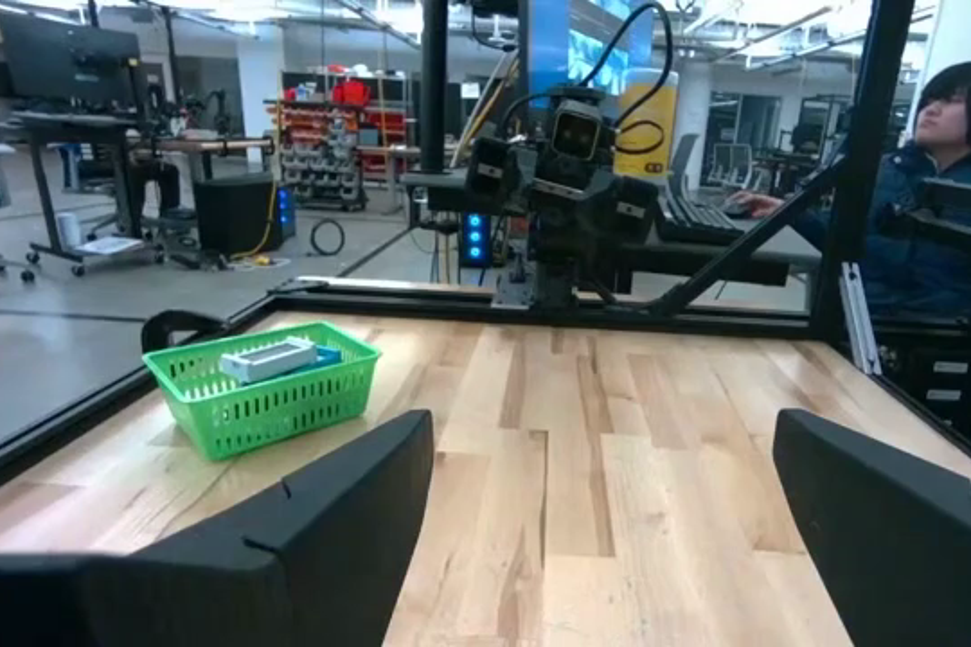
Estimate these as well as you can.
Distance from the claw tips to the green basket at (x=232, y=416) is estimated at 394 mm.
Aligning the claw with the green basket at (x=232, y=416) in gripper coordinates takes 244 mm left and 146 mm down.
